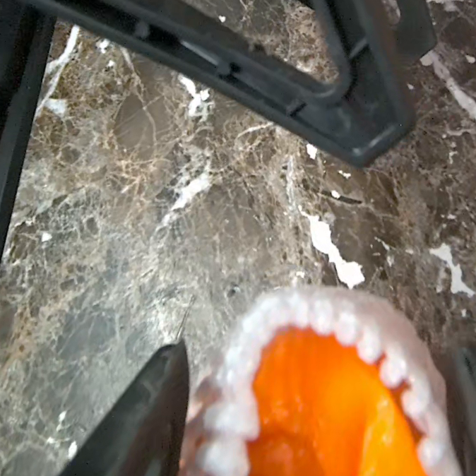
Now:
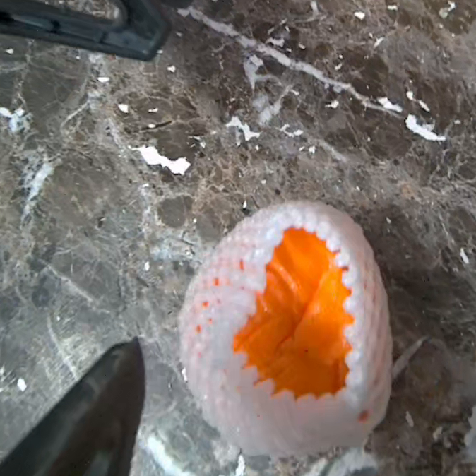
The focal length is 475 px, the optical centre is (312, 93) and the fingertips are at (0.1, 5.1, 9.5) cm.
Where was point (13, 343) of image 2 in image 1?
[86, 387]
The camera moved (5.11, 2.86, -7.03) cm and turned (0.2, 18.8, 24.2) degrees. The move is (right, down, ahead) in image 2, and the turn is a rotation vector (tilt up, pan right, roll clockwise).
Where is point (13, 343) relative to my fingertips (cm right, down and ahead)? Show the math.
Same point in image 1: (86, 387)
Lens distortion: small
Without the rotation = (86, 387) rotated by (-0.2, -18.8, -24.2) degrees = (45, 562)
Disparity in y = 562 - 343 = 219 px
Pixels from centre = 562 - 93 = 469 px
Depth = (focal length * move down - pixels from centre * move ahead) / disparity = (475 * 2.86 - 469 * (-7.03)) / 219 = (1358.5 - (-3297.07)) / 219 = 4655.57 / 219 = 21.3 cm
Right of the camera ~ -13.5 cm
Down from the camera ~ 10.5 cm
From the fingertips = (right, down, depth) - fingertips = (-13.5, 10.5, 21.3) - (0.1, 5.1, 9.5) = (-13.6, 5.4, 11.8) cm
Would the fingertips close on that exact spot? no
